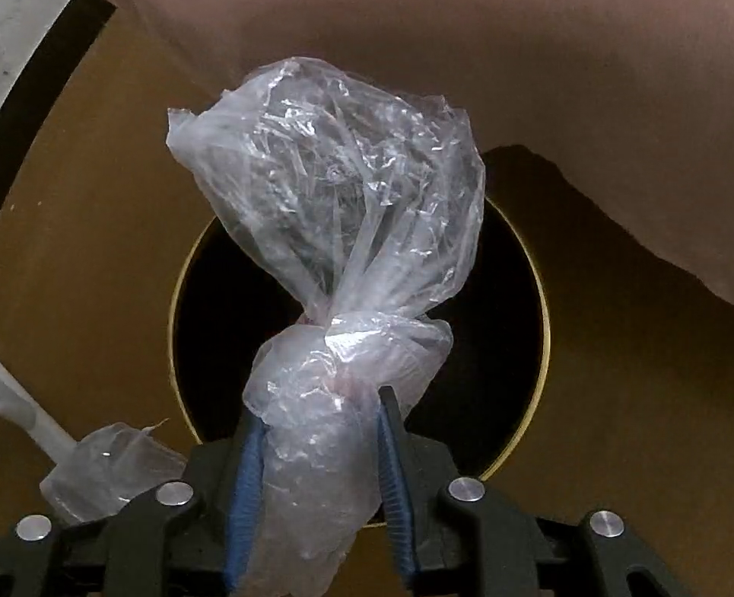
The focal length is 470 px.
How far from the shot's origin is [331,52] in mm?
184

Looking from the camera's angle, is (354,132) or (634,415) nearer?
(354,132)

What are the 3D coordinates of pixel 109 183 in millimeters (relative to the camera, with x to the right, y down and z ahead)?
(-390, -177, 621)

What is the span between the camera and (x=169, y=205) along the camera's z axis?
59.1cm

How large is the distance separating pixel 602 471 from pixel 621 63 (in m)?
0.454

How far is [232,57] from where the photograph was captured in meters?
0.208

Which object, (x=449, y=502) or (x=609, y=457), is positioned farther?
(x=609, y=457)

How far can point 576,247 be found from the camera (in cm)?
49.3

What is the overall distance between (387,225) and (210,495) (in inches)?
3.23

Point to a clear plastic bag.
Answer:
(344, 206)

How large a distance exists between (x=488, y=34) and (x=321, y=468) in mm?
152

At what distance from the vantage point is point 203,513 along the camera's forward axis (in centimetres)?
6.8

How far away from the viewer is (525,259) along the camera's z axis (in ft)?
0.882

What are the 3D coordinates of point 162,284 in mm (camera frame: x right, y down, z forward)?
(-268, -18, 575)

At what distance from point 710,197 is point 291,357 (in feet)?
0.683

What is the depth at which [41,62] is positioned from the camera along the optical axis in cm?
62.5

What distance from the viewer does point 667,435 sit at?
1.450 ft

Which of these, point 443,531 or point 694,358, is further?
point 694,358
